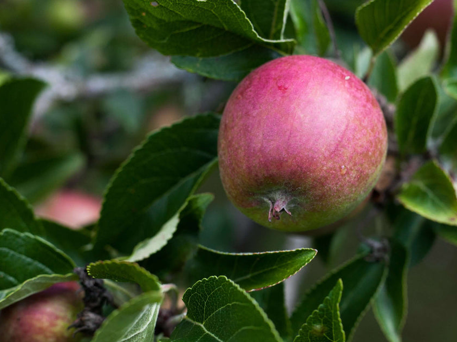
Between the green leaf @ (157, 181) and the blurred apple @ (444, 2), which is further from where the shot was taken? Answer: The blurred apple.
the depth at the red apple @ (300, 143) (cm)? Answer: 28.1 centimetres.
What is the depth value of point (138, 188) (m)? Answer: 0.335 metres.
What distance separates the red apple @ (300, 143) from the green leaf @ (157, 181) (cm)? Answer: 8.2 centimetres.
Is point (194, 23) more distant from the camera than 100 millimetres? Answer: Yep.
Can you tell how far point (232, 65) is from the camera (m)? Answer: 0.322 metres.
